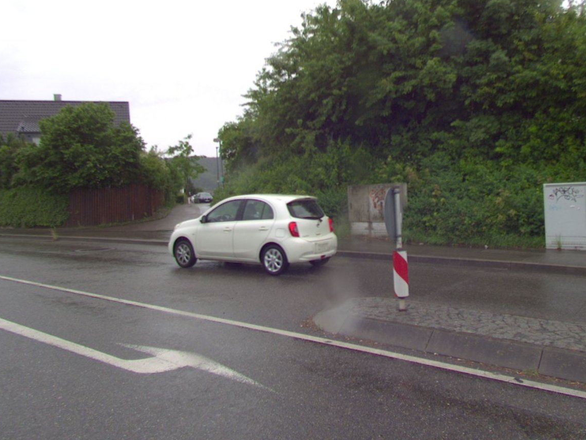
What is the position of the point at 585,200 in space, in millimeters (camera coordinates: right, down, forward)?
(6669, -439, 11254)

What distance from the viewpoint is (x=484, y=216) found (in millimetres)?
12890

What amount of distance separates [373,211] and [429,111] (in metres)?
3.98

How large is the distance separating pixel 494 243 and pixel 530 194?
1461mm

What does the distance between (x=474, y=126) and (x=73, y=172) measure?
17358 mm

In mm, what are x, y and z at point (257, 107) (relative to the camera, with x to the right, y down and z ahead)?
(-1552, -4843, 22475)

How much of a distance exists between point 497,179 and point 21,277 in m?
11.7

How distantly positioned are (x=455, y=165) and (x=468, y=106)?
1.96m

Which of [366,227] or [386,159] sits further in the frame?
[386,159]

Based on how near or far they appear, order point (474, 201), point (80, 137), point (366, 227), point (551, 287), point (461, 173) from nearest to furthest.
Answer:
point (366, 227)
point (551, 287)
point (474, 201)
point (461, 173)
point (80, 137)

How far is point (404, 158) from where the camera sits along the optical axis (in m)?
16.7

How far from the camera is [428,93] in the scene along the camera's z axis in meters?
15.4

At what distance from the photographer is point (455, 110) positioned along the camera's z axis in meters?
16.0

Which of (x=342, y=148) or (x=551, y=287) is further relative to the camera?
(x=342, y=148)

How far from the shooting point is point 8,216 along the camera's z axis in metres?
25.0

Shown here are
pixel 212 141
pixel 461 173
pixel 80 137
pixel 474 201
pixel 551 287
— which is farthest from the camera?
pixel 212 141

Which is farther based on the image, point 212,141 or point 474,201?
point 212,141

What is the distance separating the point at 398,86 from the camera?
1558 cm

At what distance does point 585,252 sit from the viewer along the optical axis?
11289 mm

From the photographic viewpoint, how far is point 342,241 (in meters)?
8.96

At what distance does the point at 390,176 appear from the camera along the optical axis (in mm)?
16282

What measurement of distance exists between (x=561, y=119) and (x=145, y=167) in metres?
18.0

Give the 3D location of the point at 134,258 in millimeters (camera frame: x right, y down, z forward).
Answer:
(-3920, 927, 13001)
